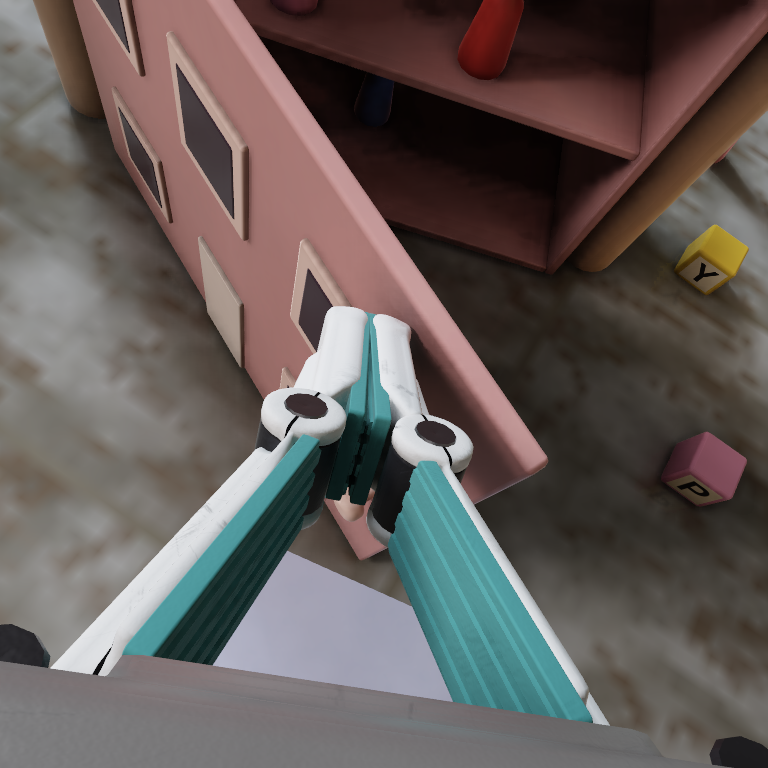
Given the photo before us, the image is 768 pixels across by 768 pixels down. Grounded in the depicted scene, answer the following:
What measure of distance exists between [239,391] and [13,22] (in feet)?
1.18

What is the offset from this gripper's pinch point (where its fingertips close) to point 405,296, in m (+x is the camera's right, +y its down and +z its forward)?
(0.013, -0.021, 0.000)

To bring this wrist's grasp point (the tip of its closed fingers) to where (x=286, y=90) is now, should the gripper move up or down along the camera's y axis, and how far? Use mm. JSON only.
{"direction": "up", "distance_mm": 85}

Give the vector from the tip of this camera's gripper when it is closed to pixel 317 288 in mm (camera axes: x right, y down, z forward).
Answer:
(-17, -30, 47)

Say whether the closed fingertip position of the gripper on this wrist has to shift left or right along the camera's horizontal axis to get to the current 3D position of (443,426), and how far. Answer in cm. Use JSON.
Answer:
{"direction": "right", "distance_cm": 1.9}

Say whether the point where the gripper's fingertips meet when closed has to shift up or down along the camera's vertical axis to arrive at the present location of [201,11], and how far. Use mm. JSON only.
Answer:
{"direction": "up", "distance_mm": 118}

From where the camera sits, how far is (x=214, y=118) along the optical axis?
0.757 feet

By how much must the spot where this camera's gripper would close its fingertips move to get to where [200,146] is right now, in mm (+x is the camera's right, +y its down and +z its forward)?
(-70, -96, 89)

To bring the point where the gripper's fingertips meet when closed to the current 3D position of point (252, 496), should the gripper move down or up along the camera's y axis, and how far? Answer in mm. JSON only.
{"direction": "down", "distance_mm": 21}

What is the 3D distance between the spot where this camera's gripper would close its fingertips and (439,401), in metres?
0.03

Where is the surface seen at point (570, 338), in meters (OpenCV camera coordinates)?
(0.149, -0.036, 0.499)

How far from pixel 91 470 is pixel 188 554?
0.35 meters

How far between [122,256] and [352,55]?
21.2 cm

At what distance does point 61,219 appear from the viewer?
446mm

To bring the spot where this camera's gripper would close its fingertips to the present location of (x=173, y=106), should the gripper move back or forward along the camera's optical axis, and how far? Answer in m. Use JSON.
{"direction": "forward", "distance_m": 0.108}

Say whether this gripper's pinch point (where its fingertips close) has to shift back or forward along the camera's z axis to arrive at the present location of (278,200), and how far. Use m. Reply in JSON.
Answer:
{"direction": "forward", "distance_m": 0.050}

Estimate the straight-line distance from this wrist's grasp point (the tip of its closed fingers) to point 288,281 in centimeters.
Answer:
9.8

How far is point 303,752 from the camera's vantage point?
1.85 inches

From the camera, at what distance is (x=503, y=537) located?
0.43 metres

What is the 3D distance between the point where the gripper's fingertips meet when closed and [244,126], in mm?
106
